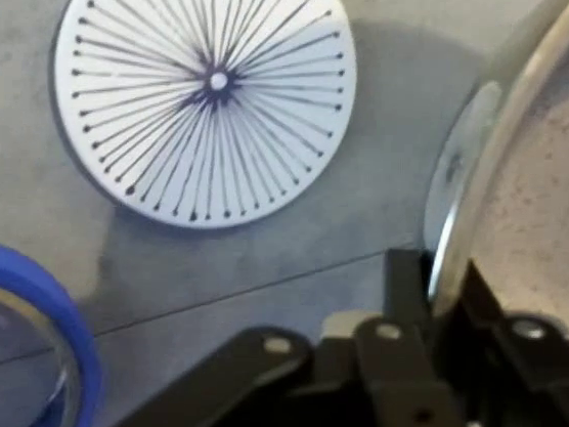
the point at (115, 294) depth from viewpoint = 27.0 centimeters
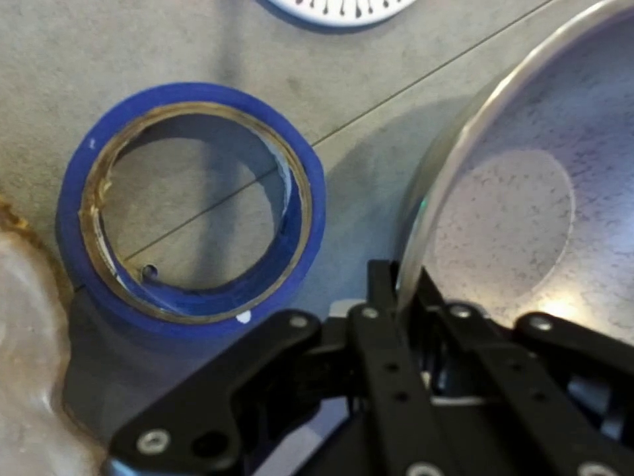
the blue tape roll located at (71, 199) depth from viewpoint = 15.9 centimeters
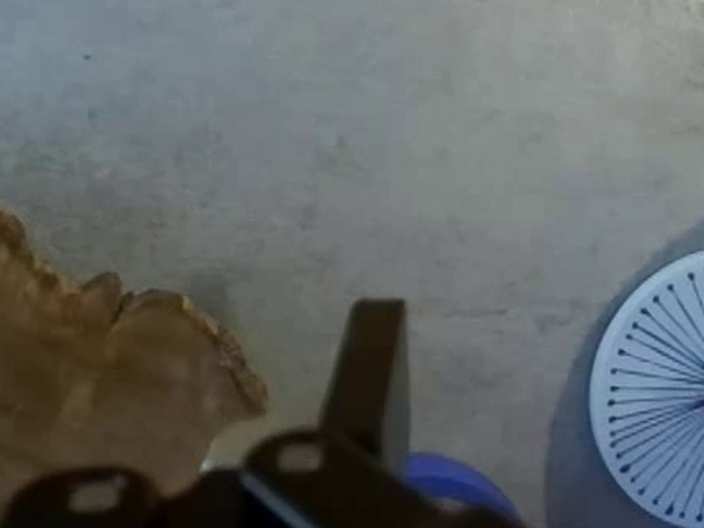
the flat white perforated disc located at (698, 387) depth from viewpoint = 39.6 centimeters
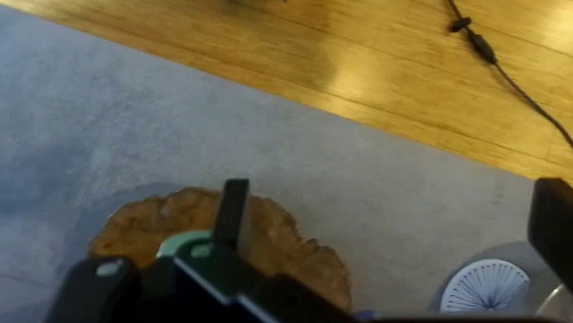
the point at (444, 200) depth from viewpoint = 52.2 centimeters
